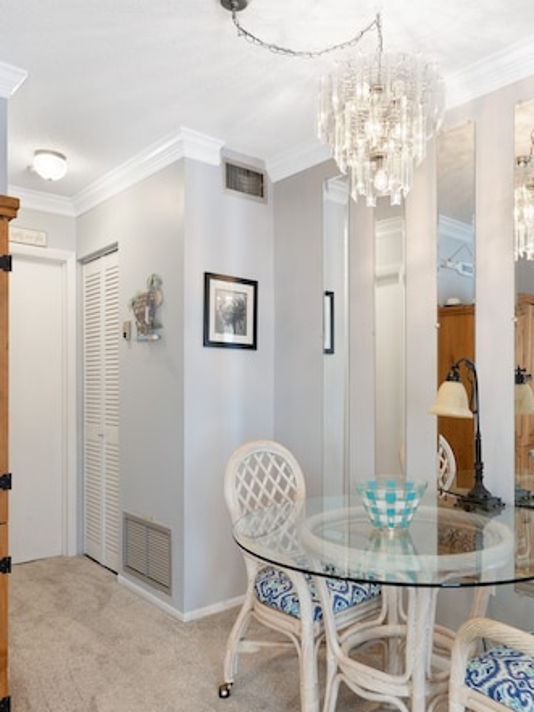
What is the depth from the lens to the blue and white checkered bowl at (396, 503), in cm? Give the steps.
Edge pixels: (357, 487), (426, 487)
Actual size across the view: about 23.6 cm
Size in pixels = 426 - 357 = 69 px
Focal length: about 560 px
Distance from the camera = focal length * actual size / size in pixels = 560 * 23.6 / 69 = 191.5 cm
